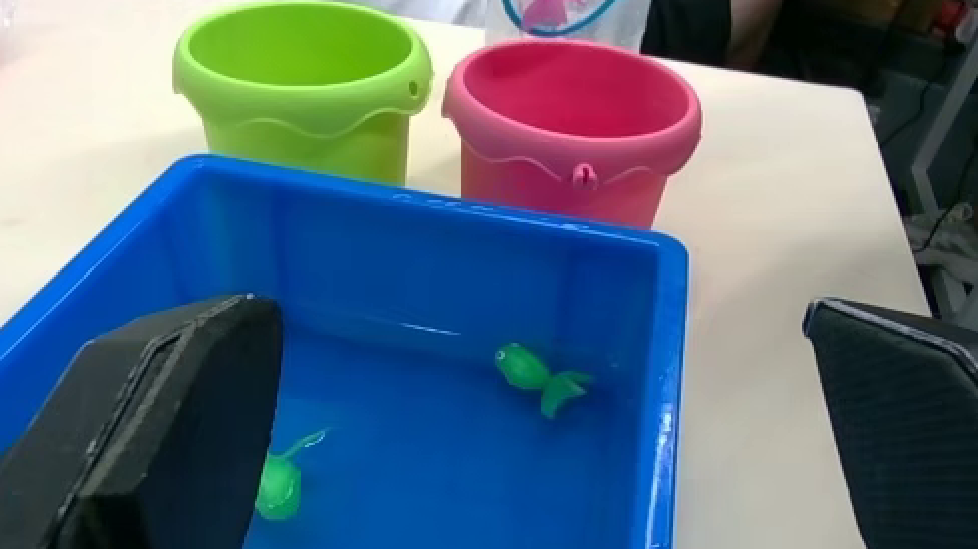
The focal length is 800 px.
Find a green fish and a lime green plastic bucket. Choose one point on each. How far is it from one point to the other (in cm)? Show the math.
Green fish: at (518, 361), depth ≈ 30.8 cm
Lime green plastic bucket: at (303, 105), depth ≈ 32.5 cm
Difference across the image ≈ 13.7 cm
Depth difference = 32.5 - 30.8 = 1.7 cm
Straight-line distance = √(difference across the image² + depth difference²) = √(13.7² + 1.7²) = 13.8 cm
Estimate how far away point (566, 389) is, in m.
0.305
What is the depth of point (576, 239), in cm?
29.1
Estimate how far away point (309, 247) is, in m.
0.313
